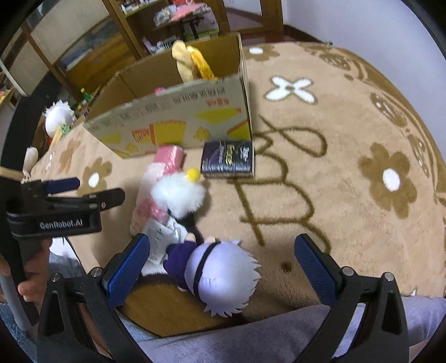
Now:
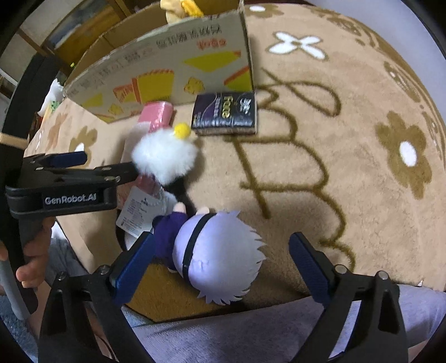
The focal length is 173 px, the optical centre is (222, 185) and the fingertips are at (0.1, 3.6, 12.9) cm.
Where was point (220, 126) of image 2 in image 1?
[224, 171]
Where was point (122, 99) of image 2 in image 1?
[139, 140]
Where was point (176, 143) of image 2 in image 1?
[188, 185]
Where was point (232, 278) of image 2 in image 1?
[233, 292]
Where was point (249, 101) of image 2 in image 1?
[247, 149]
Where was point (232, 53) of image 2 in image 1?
[234, 109]
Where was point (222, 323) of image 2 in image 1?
[225, 332]
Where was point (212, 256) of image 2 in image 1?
[218, 273]
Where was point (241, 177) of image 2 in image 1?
[241, 212]
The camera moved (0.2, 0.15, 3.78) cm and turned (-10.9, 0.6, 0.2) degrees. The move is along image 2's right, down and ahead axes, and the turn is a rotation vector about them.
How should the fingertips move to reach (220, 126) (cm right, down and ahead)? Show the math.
Match in image 1: (224, 171)
Lens distortion: too large to triangulate
Estimated depth ≈ 15.6 cm
Right of the camera ≈ -0.2 cm
Down from the camera ≈ -5.5 cm
From the fingertips = (right, down, depth) - fingertips = (-0.2, -5.5, 15.6) - (0.1, 3.6, 12.9) = (-0.3, -9.1, 2.7) cm
Would the fingertips close on that exact spot? no
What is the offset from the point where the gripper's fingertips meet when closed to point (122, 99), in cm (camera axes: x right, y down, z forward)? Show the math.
Match in image 1: (139, 140)
Lens distortion: too large to triangulate
Estimated depth ≈ 17.4 cm
Right of the camera ≈ -12.9 cm
Down from the camera ≈ -11.1 cm
From the fingertips = (right, down, depth) - fingertips = (-12.9, -11.1, 17.4) - (0.1, 3.6, 12.9) = (-13.0, -14.7, 4.5) cm
Would the fingertips close on that exact spot? no
